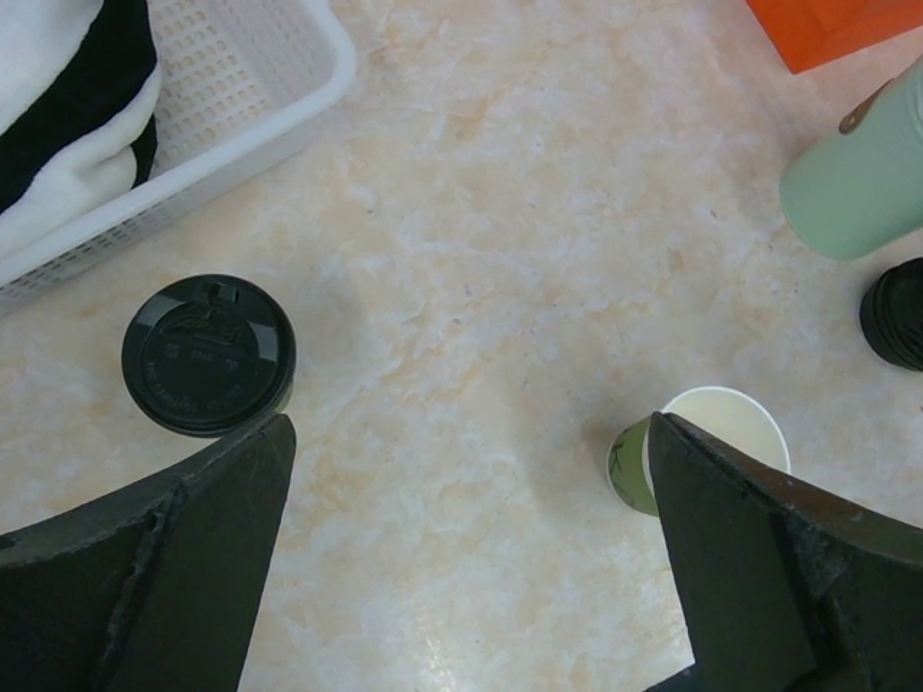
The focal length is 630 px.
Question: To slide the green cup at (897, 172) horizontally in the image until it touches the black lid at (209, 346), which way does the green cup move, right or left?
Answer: left

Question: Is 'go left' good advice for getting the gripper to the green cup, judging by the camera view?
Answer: no

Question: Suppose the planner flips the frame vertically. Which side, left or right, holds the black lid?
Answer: left

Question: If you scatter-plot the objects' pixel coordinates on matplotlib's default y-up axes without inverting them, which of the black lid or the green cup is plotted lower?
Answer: the green cup

